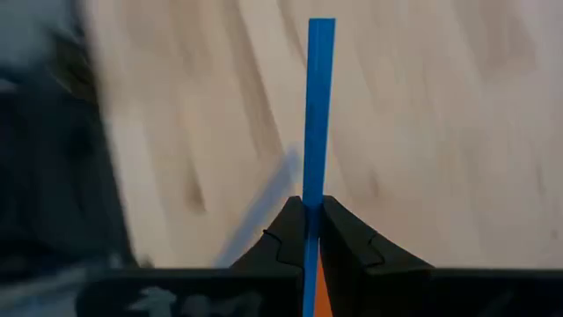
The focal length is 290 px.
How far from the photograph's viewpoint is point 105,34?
1.123 ft

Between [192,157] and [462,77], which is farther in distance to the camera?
[192,157]

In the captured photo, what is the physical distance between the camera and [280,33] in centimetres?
29.5

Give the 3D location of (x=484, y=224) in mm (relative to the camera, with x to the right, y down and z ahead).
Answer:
(170, 55, 237)

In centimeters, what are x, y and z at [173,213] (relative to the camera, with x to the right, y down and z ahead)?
(-11.6, 5.7, 29.8)

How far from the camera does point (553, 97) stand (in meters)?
0.237

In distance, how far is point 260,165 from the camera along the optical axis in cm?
28.4

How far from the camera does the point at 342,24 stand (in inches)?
11.11

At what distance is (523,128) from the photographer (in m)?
0.239

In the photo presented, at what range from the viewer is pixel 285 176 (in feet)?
0.909

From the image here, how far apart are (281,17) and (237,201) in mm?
197

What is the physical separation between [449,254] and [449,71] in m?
0.162

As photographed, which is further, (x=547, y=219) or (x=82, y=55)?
(x=82, y=55)

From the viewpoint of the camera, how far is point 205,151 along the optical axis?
29.8 cm

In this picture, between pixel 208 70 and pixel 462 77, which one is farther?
pixel 208 70

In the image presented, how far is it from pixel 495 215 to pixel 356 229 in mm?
228

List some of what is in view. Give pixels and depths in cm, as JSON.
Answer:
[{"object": "blue pen", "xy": [318, 114], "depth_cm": 8.8}]

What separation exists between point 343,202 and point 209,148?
0.147m
